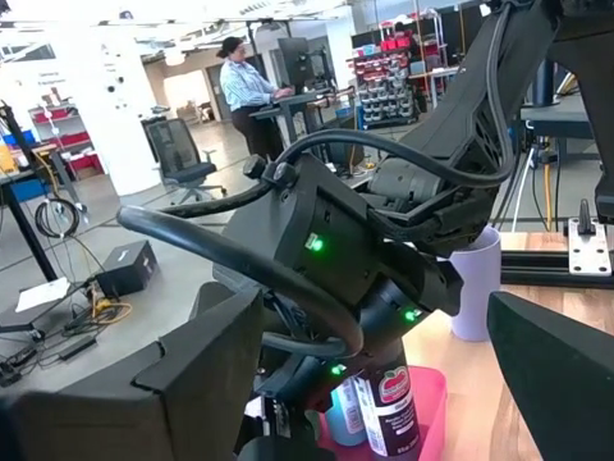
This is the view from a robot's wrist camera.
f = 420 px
Checking the spot at (x=484, y=407) against the spot at (x=432, y=319), the farther from the camera turns out to be the spot at (x=432, y=319).
The distance between the lens and the spot at (x=141, y=343) is 7.9 ft.
Measured from the camera, the farther of the spot at (x=149, y=279) and the spot at (x=421, y=21) is the spot at (x=421, y=21).
The Euclidean distance from the spot at (x=484, y=407) to the spot at (x=92, y=210) measures 19.6 ft.
